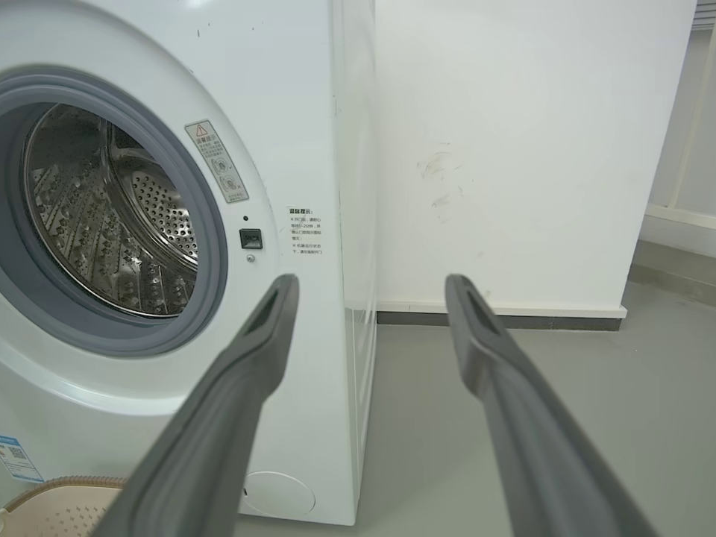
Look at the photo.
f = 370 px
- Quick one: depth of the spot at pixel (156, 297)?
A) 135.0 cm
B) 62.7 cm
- B
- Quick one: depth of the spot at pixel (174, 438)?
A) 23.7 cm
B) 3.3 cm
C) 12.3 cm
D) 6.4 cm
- D
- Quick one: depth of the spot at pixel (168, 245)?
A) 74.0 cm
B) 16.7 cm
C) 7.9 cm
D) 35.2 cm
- A
